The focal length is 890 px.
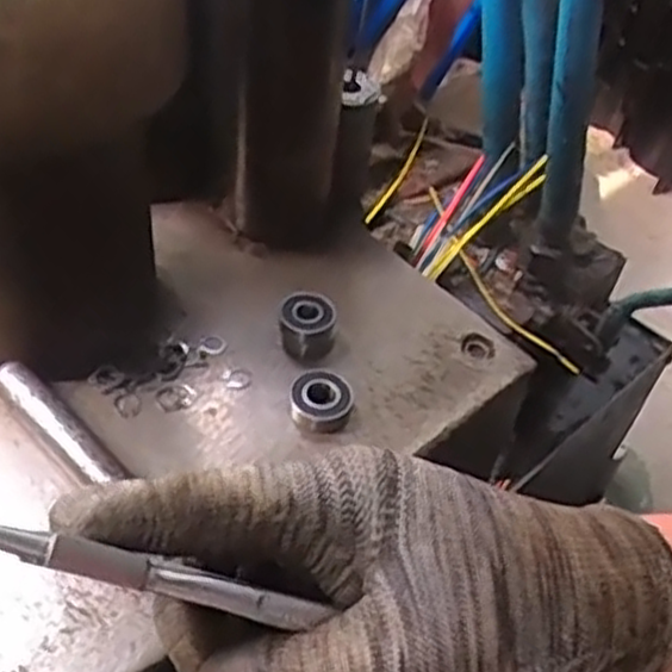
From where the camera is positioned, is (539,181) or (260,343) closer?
(260,343)

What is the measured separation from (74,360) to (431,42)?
1.441 feet

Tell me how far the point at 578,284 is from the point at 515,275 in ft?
0.19

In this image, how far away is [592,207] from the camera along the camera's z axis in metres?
1.34

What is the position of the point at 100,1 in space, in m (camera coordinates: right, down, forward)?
(-0.083, -0.118, 0.325)

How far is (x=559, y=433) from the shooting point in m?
0.72

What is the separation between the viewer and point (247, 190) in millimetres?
541

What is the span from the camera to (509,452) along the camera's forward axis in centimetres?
68.9

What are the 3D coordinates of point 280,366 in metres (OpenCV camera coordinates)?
(-0.031, 0.017, 0.494)

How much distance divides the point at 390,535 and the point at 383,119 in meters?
0.60

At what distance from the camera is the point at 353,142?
55.2 cm

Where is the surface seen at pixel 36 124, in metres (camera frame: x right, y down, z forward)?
(-0.115, -0.081, 0.348)

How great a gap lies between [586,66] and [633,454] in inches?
21.98

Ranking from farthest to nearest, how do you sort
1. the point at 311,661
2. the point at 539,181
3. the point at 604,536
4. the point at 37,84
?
the point at 539,181 → the point at 37,84 → the point at 604,536 → the point at 311,661

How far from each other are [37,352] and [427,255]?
31.8cm

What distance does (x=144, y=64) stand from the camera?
14.64 inches

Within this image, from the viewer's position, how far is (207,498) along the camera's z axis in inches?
9.18

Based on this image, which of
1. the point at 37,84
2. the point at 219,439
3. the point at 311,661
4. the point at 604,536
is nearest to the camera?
the point at 311,661

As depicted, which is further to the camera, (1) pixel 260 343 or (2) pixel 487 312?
(2) pixel 487 312

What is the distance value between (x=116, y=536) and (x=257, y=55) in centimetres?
32.5

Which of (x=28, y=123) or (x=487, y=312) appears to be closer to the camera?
(x=28, y=123)

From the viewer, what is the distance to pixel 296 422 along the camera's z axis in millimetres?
459

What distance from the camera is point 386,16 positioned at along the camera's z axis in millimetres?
809
